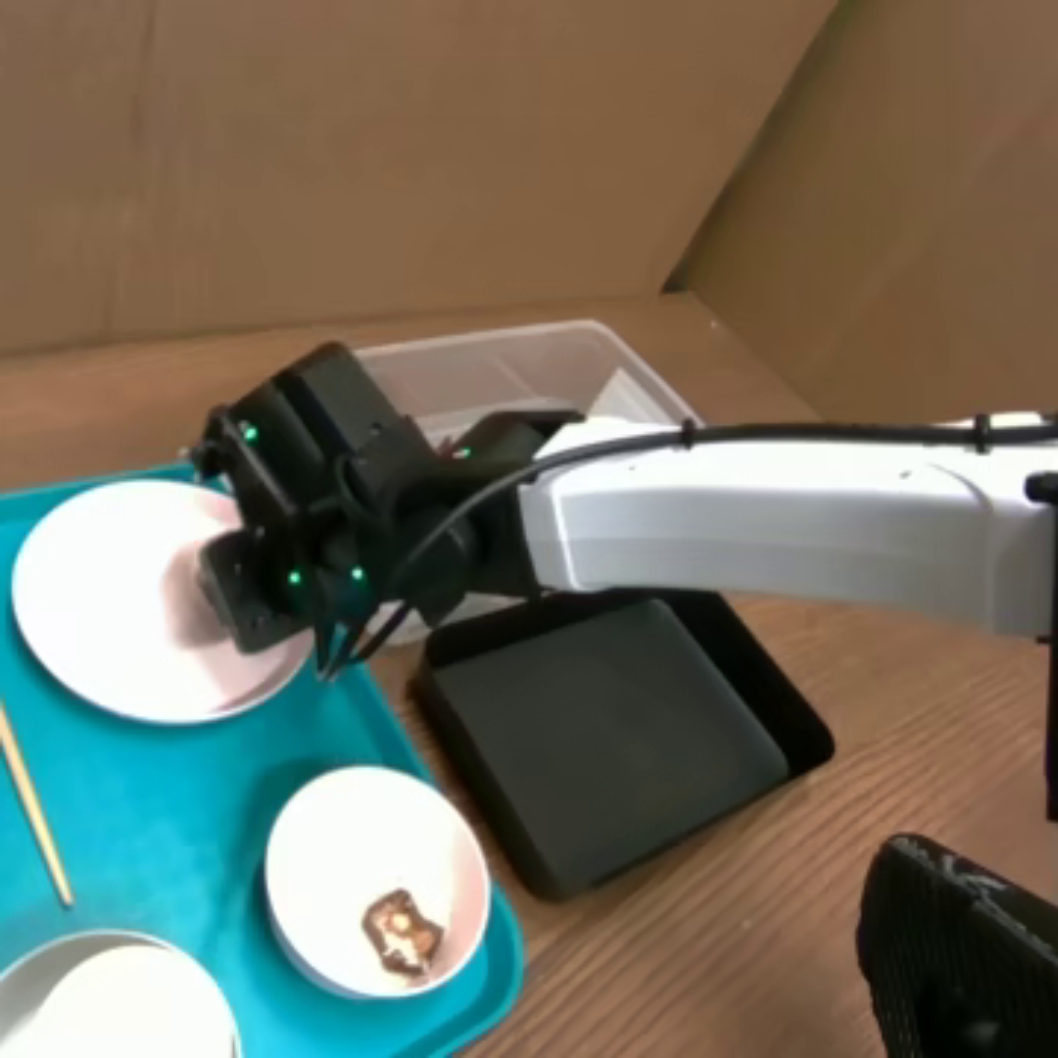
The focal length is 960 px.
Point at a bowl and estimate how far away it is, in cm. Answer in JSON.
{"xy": [368, 839], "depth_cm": 52.8}
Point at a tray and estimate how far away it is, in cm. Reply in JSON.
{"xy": [166, 794], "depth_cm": 53.0}
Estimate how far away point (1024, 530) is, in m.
0.288
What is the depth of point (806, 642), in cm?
79.9
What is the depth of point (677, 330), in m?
1.083
